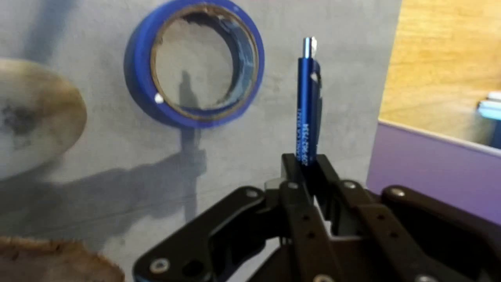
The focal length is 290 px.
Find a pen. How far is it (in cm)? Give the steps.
Position in the image: (304, 98)
Opposite edges: (307, 165), (311, 37)
Apparent size = sqrt((311 - 307)^2 + (165 - 37)^2) = 128 px
True size: about 6.6 cm
Distance = focal length * true size / apparent size = 290 * 6.6 / 128 = 15.0 cm
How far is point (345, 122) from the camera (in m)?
0.333
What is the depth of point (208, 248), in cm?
9.1
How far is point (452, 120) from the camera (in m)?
2.102
